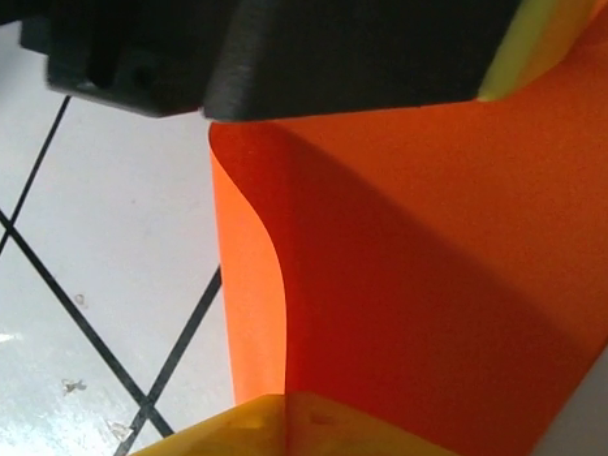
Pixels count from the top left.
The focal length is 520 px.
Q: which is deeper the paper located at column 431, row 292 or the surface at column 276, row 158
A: The surface at column 276, row 158.
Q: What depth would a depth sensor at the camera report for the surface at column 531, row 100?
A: 3.9 in.
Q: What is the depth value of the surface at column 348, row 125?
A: 4.7 in.
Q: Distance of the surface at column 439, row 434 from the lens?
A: 3.9 in.
